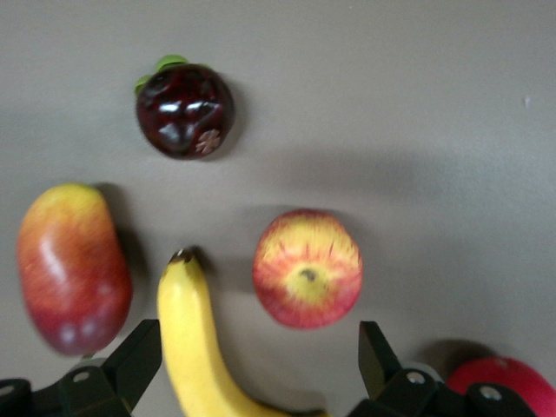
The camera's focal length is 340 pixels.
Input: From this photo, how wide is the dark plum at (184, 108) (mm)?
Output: Somewhere near 57mm.
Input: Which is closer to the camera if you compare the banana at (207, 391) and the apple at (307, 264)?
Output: I'd say the apple.
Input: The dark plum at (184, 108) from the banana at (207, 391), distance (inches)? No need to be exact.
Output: About 8in apart.
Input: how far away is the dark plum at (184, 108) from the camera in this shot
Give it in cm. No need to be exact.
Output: Approximately 19cm.
